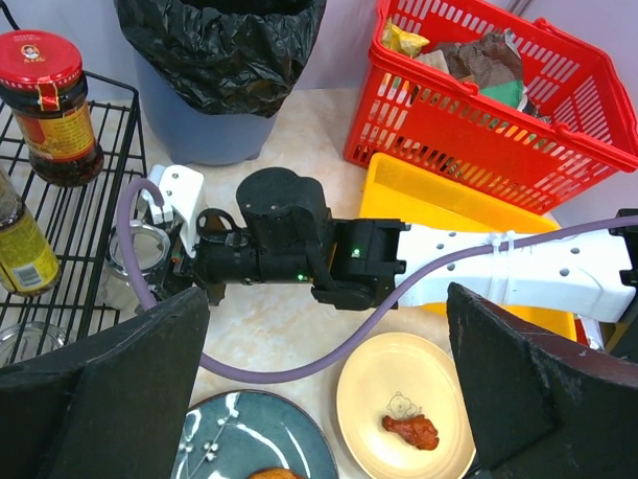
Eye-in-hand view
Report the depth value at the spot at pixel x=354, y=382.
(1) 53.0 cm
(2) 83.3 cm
1
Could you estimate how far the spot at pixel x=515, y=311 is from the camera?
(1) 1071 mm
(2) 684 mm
2
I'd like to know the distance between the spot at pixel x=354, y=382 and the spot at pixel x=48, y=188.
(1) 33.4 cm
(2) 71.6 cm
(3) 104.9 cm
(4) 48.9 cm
4
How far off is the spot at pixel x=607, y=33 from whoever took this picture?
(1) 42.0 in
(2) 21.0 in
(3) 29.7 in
3
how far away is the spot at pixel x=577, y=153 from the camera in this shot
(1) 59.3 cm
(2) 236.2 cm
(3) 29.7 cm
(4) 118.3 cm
1
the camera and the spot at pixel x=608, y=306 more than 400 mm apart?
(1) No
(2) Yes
1
